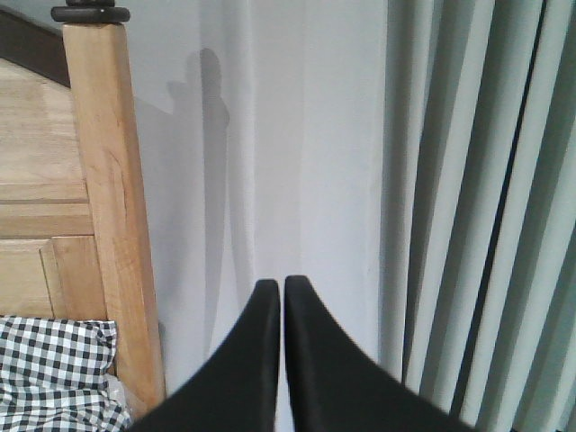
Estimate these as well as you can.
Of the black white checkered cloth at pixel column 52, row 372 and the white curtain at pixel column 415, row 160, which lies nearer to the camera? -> That's the black white checkered cloth.
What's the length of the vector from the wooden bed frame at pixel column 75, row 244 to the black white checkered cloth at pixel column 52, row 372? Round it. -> 19 centimetres or so.
